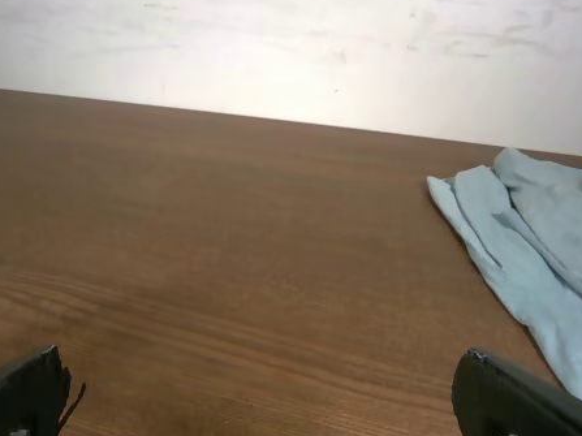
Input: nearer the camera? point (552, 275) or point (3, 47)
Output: point (552, 275)
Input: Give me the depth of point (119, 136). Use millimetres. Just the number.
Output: 563
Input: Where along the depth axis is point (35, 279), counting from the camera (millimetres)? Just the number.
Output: 335
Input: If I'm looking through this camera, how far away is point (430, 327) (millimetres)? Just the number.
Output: 322
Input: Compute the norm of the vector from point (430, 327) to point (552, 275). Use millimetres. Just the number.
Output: 126
